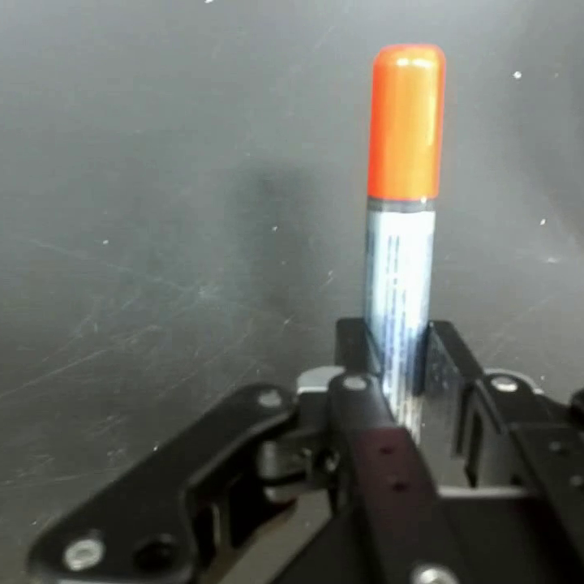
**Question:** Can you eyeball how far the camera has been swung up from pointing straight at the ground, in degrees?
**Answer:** about 15 deg

